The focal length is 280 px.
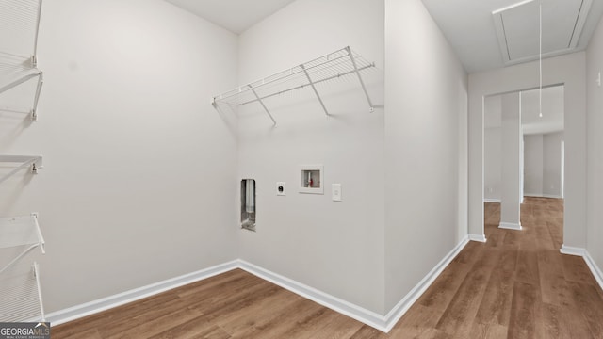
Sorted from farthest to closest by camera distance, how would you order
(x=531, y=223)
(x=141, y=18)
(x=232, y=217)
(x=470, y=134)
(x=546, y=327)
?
(x=531, y=223) → (x=470, y=134) → (x=232, y=217) → (x=141, y=18) → (x=546, y=327)

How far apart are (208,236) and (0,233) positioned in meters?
1.42

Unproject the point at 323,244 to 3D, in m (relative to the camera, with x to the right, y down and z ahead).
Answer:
(0.18, 0.59, 2.19)

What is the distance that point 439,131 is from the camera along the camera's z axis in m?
2.85

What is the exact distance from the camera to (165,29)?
7.80ft

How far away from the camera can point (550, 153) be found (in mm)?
10250

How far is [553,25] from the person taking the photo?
8.87 ft

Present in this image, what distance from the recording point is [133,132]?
2.20 metres

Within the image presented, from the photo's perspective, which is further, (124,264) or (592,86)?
(592,86)

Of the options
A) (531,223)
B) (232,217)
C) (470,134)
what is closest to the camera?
(232,217)

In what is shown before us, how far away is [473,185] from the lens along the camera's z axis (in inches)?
160

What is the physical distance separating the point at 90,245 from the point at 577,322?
3.43 m

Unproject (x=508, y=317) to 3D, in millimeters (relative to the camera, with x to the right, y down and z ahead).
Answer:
(1455, 1044, 1947)

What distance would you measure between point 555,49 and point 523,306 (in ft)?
9.75

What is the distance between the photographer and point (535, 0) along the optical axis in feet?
7.59

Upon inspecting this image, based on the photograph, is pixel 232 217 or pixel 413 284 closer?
pixel 413 284

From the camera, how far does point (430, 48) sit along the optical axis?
2570 mm

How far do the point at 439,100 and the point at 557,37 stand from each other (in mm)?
1467

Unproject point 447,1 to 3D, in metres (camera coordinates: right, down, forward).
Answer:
(1.24, -1.43, 2.36)

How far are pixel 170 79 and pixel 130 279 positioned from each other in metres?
1.67

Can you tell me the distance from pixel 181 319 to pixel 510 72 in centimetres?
477

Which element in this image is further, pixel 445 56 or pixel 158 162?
pixel 445 56

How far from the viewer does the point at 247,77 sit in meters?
2.84
